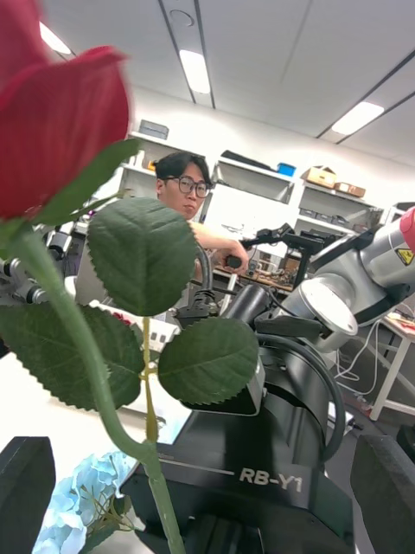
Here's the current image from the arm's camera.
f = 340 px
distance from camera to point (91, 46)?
14.3 feet.
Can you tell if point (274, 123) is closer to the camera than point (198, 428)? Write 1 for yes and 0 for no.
0
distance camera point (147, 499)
0.6 feet.
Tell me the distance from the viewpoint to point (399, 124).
14.0 feet.
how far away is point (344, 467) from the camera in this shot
6.4 feet.
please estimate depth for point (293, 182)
17.3 feet.
